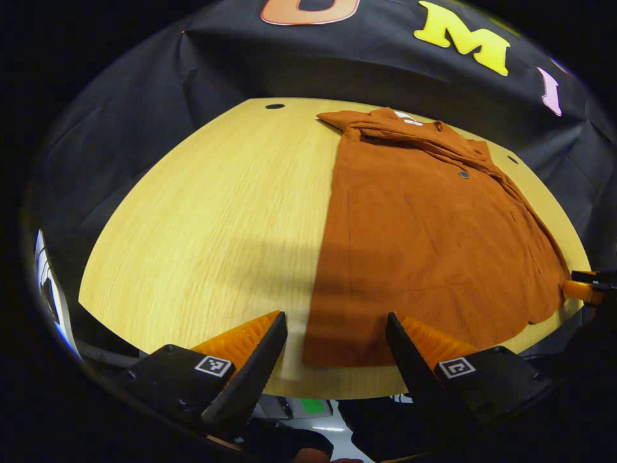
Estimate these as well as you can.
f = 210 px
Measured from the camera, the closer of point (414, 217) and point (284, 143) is point (414, 217).
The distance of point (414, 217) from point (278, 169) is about 6.9in.
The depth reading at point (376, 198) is 8.3in.
